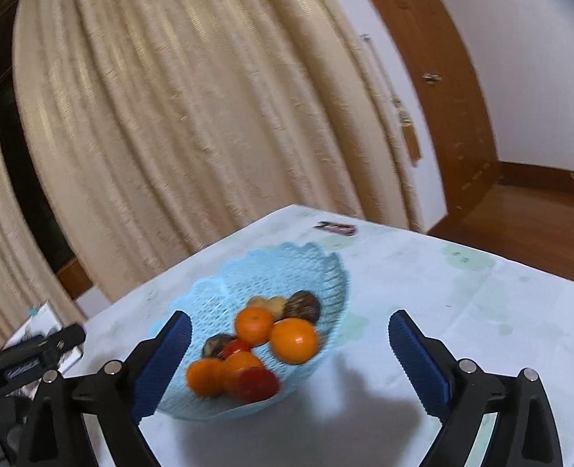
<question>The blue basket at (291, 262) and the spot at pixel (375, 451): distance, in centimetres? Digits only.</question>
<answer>21</answer>
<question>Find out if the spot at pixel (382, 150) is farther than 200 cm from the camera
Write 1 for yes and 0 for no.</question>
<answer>0</answer>
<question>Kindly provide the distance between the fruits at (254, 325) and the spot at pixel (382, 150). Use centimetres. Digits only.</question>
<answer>84</answer>
